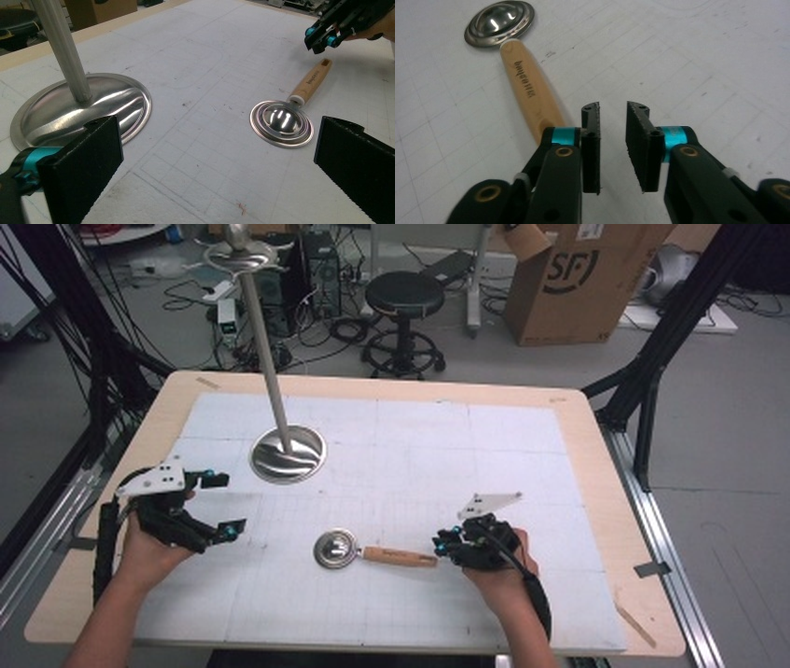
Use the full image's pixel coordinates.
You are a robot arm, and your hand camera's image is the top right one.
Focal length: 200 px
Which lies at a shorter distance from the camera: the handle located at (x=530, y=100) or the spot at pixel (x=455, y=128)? handle located at (x=530, y=100)
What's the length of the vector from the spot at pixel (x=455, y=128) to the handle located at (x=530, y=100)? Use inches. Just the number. 2.9
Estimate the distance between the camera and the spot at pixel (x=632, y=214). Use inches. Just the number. 4.6
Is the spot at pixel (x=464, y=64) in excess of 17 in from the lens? No.
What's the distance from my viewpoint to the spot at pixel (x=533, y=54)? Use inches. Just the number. 7.1
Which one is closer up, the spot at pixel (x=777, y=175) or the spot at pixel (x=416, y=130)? spot at pixel (x=777, y=175)
